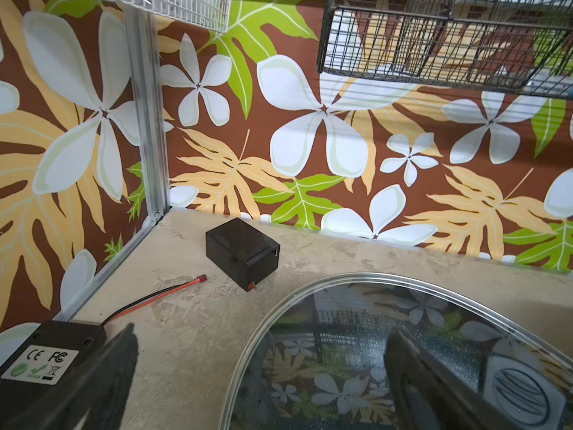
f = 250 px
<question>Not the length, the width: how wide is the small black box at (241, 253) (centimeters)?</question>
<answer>11.1 centimeters</answer>
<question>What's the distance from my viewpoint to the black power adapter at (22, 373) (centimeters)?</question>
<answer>22.8 centimeters</answer>
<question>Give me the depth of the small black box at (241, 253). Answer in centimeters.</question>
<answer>36.4 centimeters</answer>
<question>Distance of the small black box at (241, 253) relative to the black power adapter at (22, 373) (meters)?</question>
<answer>0.243 meters</answer>
